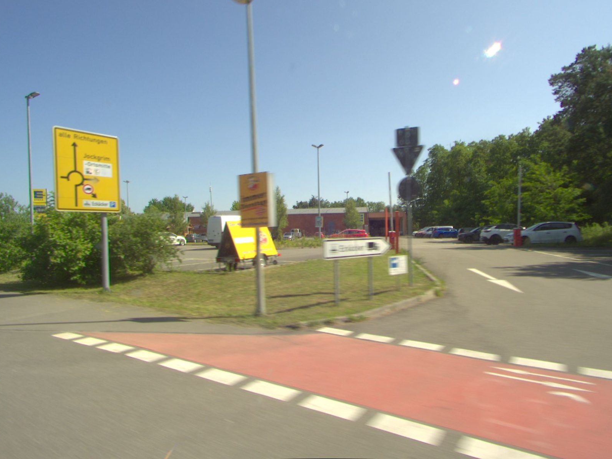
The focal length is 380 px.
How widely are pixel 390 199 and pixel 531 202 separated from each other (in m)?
16.2

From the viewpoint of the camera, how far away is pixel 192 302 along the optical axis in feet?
31.2

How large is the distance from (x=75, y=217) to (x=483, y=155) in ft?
227

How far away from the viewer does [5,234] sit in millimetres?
19380

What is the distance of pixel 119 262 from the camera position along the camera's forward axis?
13.6 metres

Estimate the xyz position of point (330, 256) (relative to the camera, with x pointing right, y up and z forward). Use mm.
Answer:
(499, -531, 7497)

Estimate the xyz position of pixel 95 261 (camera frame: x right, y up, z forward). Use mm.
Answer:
(-7389, -1100, 13590)

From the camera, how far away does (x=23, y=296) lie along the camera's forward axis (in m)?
10.1

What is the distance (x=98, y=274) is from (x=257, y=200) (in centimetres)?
1018

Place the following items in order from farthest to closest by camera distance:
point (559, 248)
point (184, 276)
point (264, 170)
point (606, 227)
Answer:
point (606, 227), point (559, 248), point (184, 276), point (264, 170)

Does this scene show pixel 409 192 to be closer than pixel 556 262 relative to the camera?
Yes

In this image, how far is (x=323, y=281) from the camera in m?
11.0

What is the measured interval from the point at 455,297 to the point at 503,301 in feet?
3.23

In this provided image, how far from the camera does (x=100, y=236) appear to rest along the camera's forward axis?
13746mm

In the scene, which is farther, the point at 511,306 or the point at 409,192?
the point at 409,192

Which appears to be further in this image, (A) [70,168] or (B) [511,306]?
(A) [70,168]

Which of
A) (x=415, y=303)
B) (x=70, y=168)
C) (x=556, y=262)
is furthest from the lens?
(x=556, y=262)

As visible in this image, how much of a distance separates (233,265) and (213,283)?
1.61 meters

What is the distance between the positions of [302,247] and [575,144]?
19554 mm

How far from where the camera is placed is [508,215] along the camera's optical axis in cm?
4996

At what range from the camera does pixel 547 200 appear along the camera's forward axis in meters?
29.8

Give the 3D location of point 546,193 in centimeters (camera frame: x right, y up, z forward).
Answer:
(1991, 284, 3004)

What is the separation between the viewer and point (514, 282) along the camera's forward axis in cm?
1013
